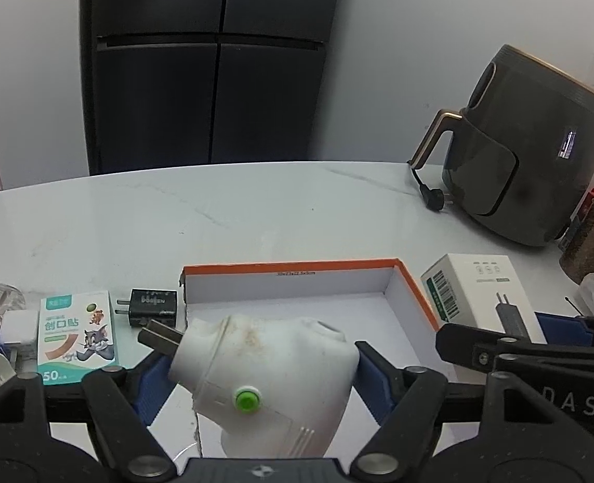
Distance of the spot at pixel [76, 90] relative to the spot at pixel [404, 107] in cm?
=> 102.3 centimetres
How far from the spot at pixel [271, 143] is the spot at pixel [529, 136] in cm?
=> 111.8 centimetres
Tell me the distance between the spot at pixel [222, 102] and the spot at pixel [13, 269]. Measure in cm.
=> 107.0 centimetres
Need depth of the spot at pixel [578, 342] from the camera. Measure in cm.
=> 16.2 centimetres
